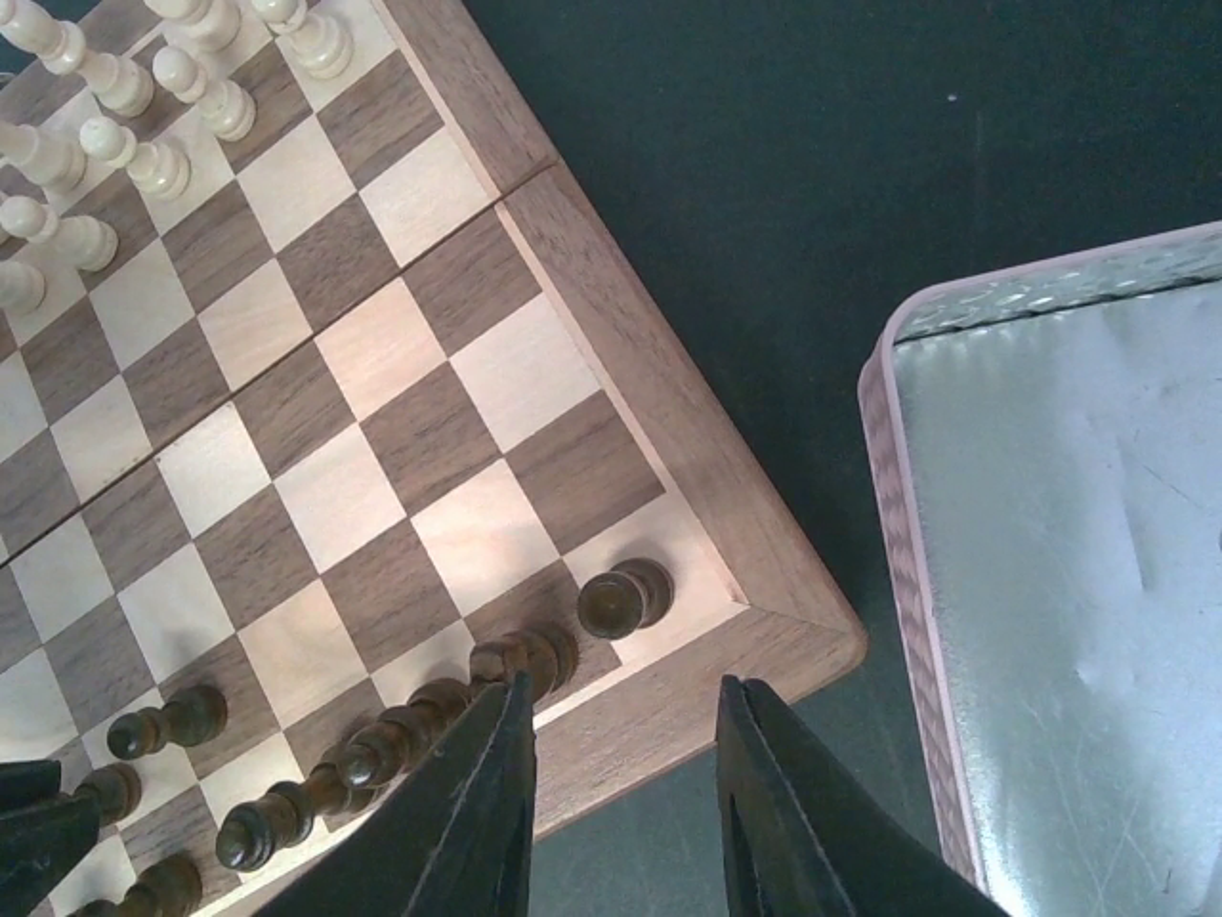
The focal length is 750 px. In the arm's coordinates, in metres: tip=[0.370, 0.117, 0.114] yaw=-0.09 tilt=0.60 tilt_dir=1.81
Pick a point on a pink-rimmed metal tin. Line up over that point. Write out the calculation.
Pink-rimmed metal tin: at (1108, 574)
Spot straight below the gripper: (699, 642)
Gap right in the image ~ 0.094 m
Gap up in the image ~ 0.016 m
Image right, in the arm's axes = (cos(yaw), sin(yaw)) = (cos(-0.09), sin(-0.09)) = (0.996, -0.090)
Image up, in the arm's axes = (-sin(yaw), cos(yaw)) = (0.090, 0.996)
Move = gap right * image right + gap up * image up = 0.094 * (0.996, -0.090) + 0.016 * (0.090, 0.996) = (0.095, 0.007) m
Target = tip + move = (0.370, 0.117) + (0.095, 0.007) = (0.465, 0.124) m
Distance to move = sqrt(0.095**2 + 0.007**2) = 0.095 m
Lined up to begin with (within 0.02 m)? 0.095 >= 0.02, so no
